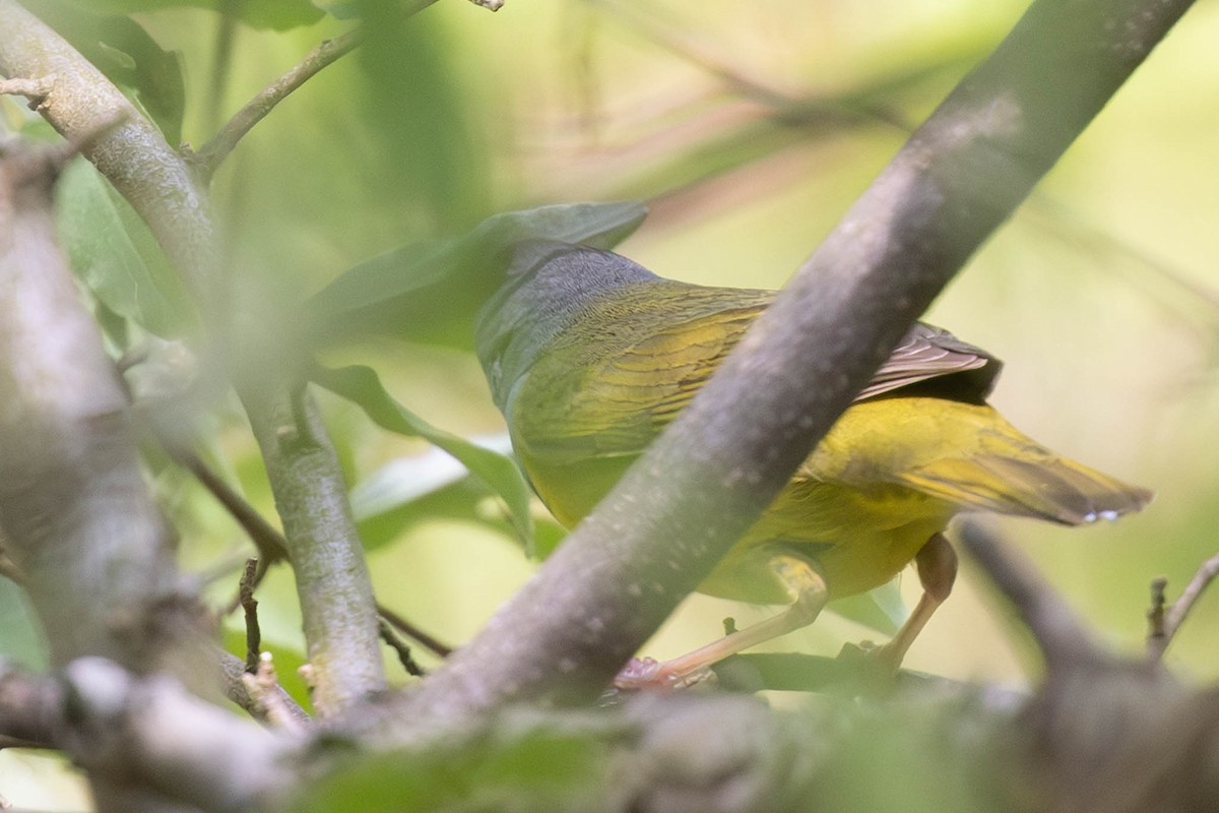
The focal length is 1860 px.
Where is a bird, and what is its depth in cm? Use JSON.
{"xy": [836, 503], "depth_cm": 25.9}
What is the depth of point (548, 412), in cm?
28.5
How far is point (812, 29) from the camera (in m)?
0.268
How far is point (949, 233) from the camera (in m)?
0.164
